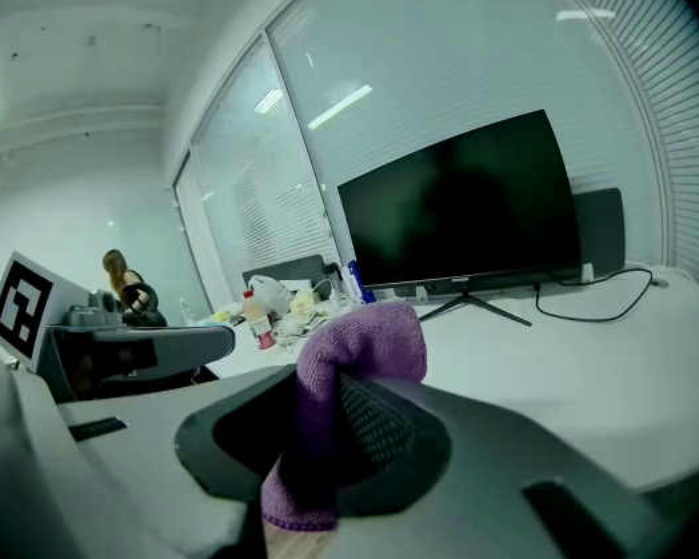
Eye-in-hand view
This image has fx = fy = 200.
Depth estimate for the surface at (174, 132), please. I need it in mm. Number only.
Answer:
1431
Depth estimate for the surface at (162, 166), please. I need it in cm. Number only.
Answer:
173.5
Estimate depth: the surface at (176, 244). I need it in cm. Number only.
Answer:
190.2
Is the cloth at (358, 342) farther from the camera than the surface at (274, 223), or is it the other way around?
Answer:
surface at (274, 223)
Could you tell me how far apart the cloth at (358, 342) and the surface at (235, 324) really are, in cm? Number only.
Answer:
111.0
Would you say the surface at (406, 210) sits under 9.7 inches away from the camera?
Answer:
No.
